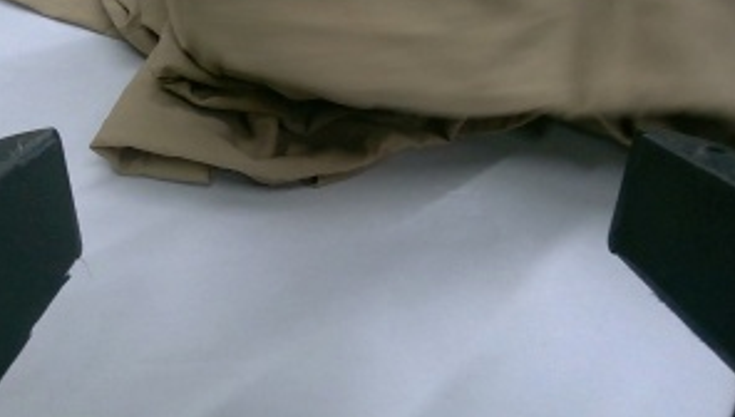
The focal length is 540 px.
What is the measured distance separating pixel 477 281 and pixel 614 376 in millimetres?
44

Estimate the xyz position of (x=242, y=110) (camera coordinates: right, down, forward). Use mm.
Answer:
(-43, -34, 181)

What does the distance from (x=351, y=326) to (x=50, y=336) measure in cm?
7.5

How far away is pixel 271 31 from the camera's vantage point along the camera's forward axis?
0.15 m

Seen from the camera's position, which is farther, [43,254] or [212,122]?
[212,122]

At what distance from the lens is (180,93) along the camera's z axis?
0.17 metres

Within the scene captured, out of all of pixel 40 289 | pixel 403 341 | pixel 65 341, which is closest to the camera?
pixel 40 289

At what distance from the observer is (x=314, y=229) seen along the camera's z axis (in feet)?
0.54

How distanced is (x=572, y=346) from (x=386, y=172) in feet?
0.26

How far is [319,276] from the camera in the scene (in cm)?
15.4

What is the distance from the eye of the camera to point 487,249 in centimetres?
17.9

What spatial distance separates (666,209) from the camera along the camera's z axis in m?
0.07

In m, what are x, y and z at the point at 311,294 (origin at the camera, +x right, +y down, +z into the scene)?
(-0.016, 0.024, 0.150)

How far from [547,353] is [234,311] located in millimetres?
88

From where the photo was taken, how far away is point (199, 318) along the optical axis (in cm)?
13.6

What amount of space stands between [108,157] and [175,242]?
3.9 cm

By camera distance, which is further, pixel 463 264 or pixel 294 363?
pixel 463 264

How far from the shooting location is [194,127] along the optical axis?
0.17 metres

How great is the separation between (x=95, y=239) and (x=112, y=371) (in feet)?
0.13

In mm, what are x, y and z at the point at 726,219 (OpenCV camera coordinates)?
(42, 1, 68)

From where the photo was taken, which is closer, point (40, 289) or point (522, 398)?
point (40, 289)

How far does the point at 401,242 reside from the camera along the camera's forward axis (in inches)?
6.74

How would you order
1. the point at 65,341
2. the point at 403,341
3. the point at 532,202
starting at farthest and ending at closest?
the point at 532,202 → the point at 403,341 → the point at 65,341
